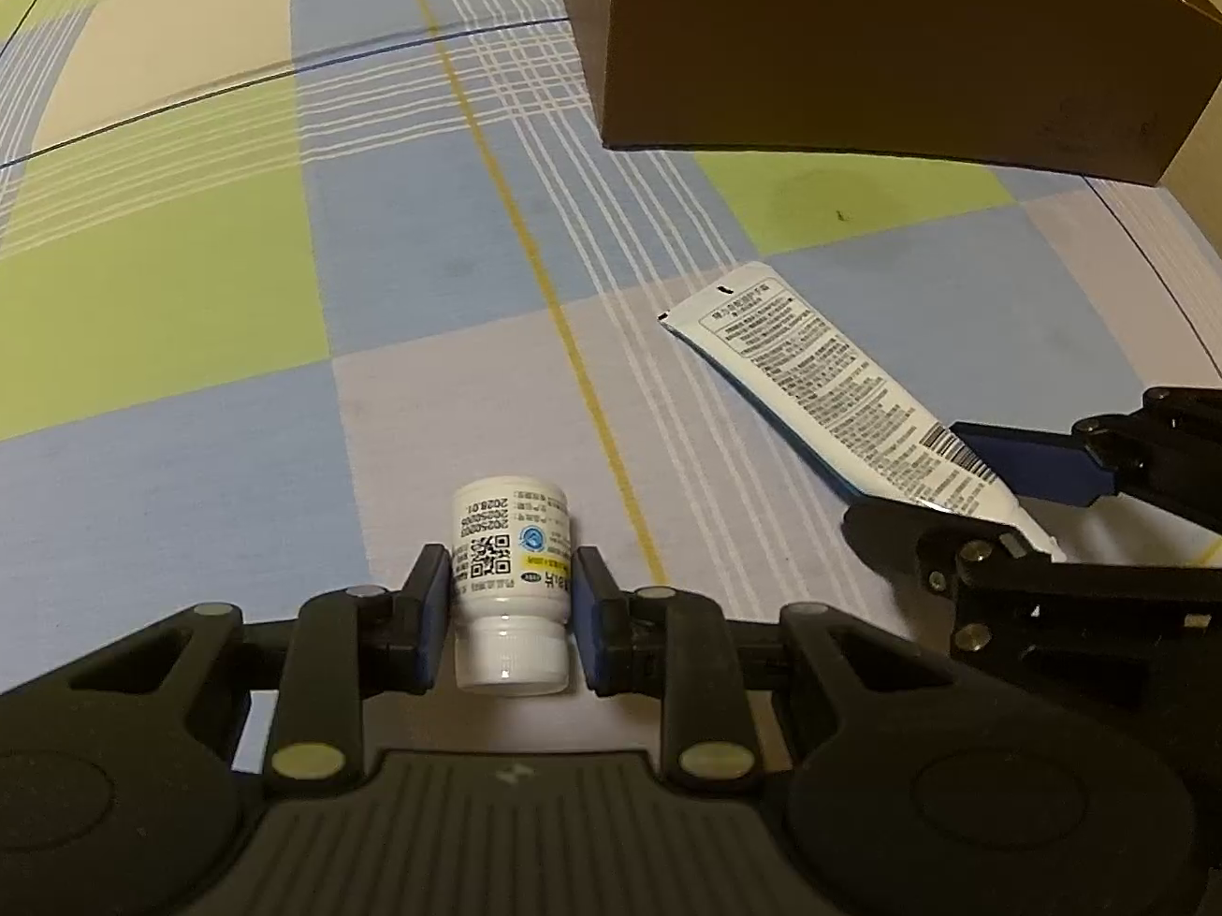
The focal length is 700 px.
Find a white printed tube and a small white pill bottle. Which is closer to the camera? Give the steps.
White printed tube: pixel (814, 385), depth ≈ 19.4 cm
Small white pill bottle: pixel (510, 593), depth ≈ 13.9 cm
Compare the depths: 13.9 < 19.4
Closer: small white pill bottle
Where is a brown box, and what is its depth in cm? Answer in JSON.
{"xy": [860, 13], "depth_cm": 19.9}
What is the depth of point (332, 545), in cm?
17.8
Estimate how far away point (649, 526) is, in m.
0.180
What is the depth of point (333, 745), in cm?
6.4
